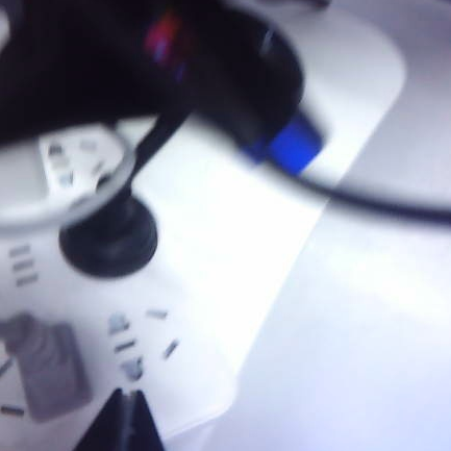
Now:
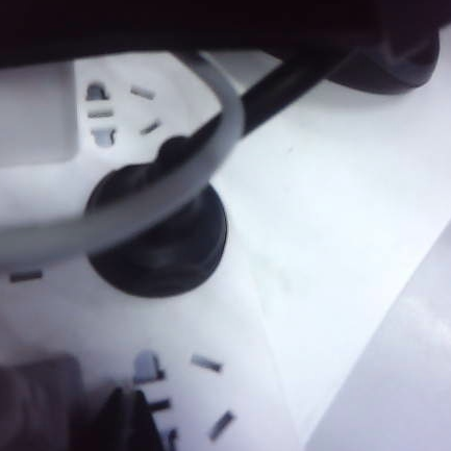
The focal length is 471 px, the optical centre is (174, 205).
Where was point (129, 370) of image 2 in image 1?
[105, 326]
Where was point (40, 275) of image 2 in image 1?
[36, 278]
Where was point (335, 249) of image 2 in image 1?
[249, 230]
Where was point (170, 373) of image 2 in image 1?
[132, 324]
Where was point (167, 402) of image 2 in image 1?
[133, 341]
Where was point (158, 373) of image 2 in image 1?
[125, 325]
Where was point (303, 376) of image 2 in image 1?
[234, 321]
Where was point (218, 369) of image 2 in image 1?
[164, 317]
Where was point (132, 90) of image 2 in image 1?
[81, 145]
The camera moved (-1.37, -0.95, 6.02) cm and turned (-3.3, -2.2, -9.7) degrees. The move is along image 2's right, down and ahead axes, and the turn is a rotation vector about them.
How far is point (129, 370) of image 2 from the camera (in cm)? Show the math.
Same point in image 1: (105, 326)
Lens distortion: small
Corrected for the turn = (105, 326) rotated by (3.3, 2.2, 9.7) degrees = (107, 285)
Disparity in y = 285 - 370 = -85 px
Pixels from centre = 285 - 205 = 80 px
Depth = (focal length × move down - pixels from centre × move ahead) / disparity = (471 × (-0.95) - 80 × 6.02) / (-85) = (-447.45 - 481.6) / (-85) = -929.05 / (-85) = 10.9 cm
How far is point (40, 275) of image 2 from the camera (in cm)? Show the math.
Same point in image 1: (36, 278)
Lens distortion: small
Corrected for the turn = (36, 278) rotated by (3.3, 2.2, 9.7) degrees = (48, 228)
Disparity in y = 228 - 275 = -47 px
Pixels from centre = 228 - 205 = 23 px
Depth = (focal length × move down - pixels from centre × move ahead) / disparity = (471 × (-0.95) - 23 × 6.02) / (-47) = (-447.45 - 138.46) / (-47) = -585.91 / (-47) = 12.5 cm
